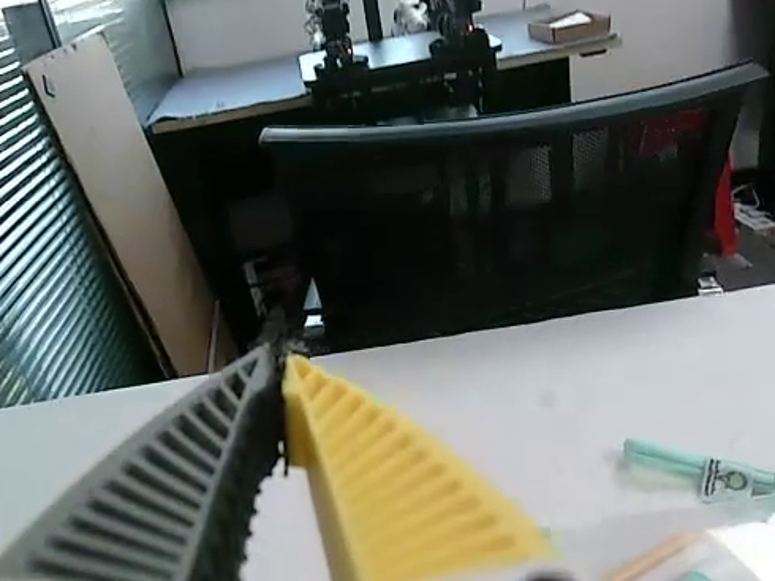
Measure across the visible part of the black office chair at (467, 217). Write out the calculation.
True size ≈ 42.9 cm
Edge pixels: (298, 240), (703, 186)
Size in the image = √((703 − 298)² + (240 − 186)²) = 409 px
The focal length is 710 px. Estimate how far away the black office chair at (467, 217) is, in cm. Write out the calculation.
Depth = focal length × true size / size in the image = 710 × 42.9 / 409 = 74.5 cm
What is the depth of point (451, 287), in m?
0.812
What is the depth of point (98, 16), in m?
1.518
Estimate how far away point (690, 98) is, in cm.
65.1
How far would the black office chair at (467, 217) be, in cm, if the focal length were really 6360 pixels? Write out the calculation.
Depth = focal length × true size / size in the image = 6360 × 42.9 / 409 = 667.1 cm
